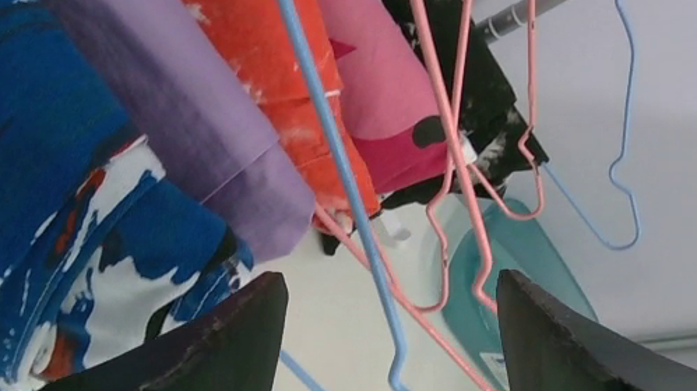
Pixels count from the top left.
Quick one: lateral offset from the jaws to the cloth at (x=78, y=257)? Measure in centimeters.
To line the gripper up with the cloth at (x=78, y=257), it needs to move 11.4 centimeters to the left.
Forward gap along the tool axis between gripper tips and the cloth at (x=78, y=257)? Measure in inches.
The axial distance from the jaws to the cloth at (x=78, y=257) is 1.3 inches.
